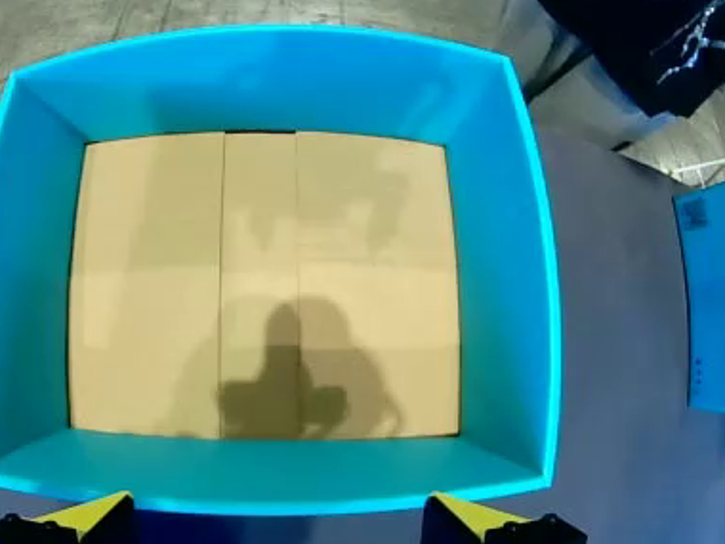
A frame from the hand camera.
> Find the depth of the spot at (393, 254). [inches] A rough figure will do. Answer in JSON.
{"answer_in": 14}
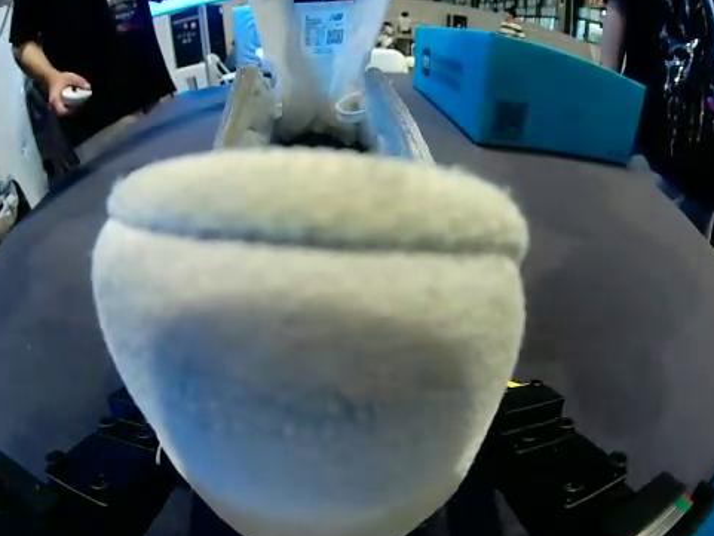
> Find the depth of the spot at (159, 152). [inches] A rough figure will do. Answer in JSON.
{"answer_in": 14}
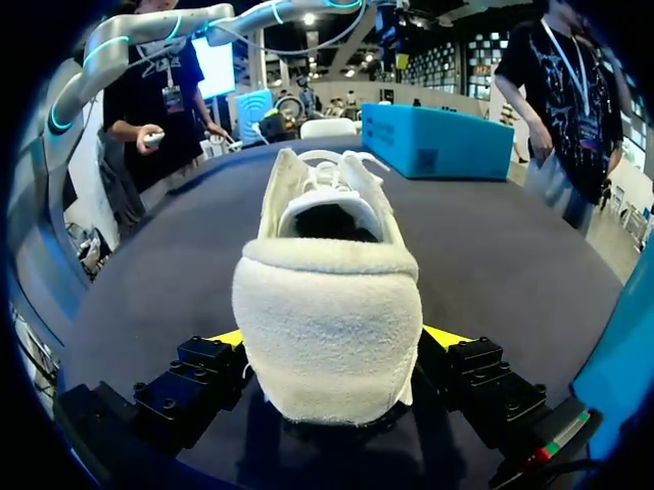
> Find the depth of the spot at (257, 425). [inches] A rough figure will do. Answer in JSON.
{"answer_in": 4}
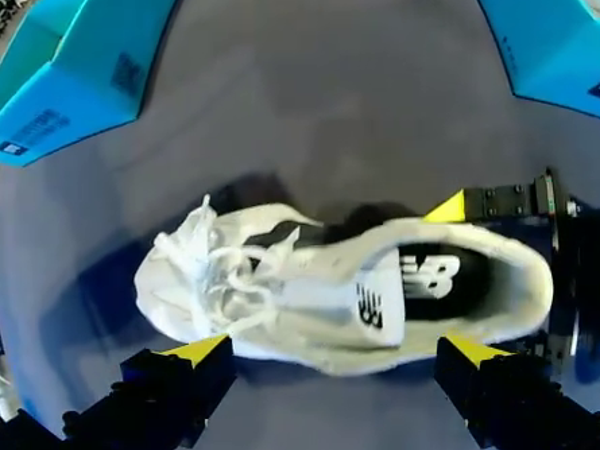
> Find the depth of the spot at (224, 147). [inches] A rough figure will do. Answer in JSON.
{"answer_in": 10}
